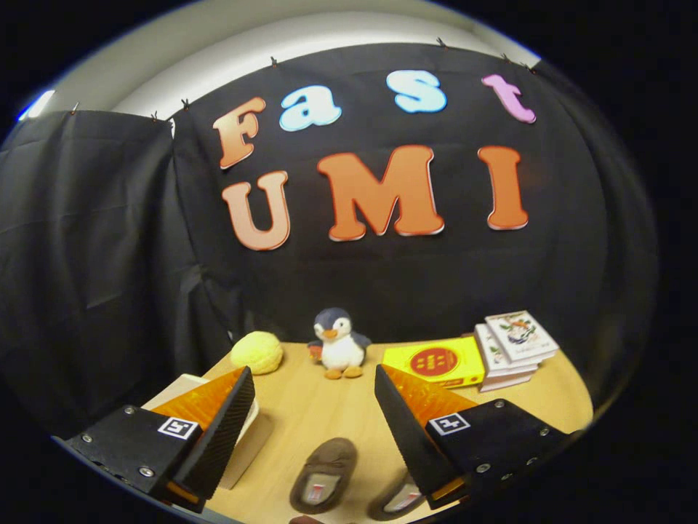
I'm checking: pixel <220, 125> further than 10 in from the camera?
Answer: yes
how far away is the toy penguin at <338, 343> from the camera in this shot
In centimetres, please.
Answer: 61.2 cm
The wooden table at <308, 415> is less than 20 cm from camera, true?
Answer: no
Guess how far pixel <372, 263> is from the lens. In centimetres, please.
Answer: 78.2 cm
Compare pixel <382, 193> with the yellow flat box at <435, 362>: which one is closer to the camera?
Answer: the yellow flat box at <435, 362>
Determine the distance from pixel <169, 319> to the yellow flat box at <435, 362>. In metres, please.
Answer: 1.079 m
